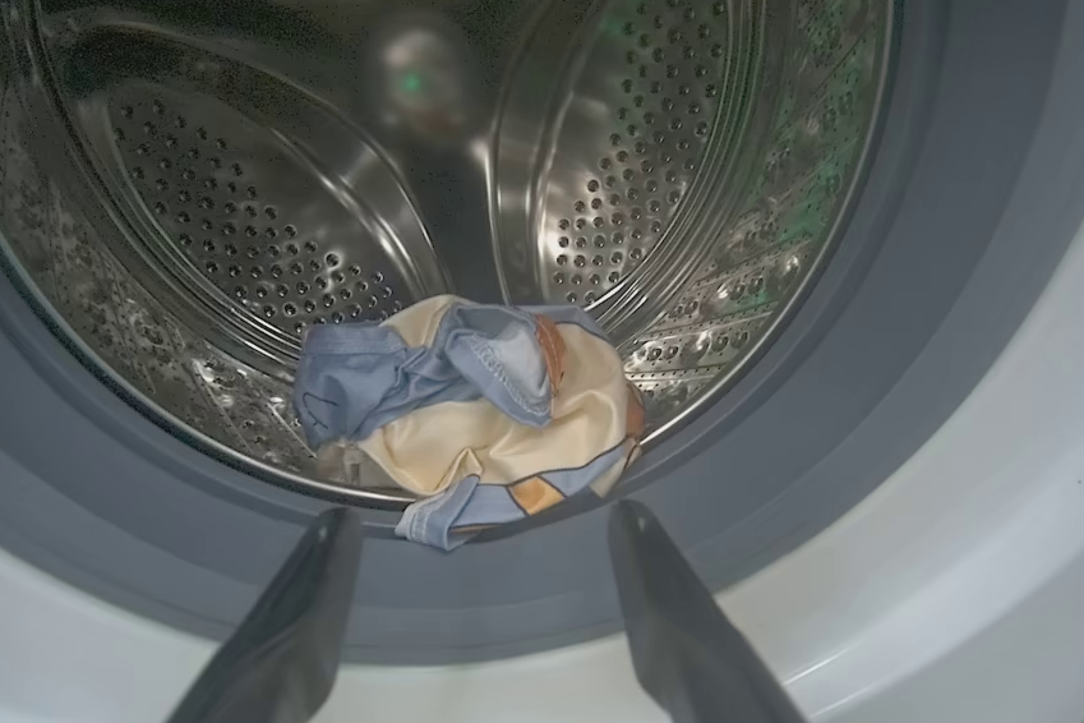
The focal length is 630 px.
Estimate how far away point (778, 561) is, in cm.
21.2
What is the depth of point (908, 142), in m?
0.175
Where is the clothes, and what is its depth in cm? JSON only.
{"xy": [475, 405], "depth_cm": 26.0}
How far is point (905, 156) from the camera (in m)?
0.178
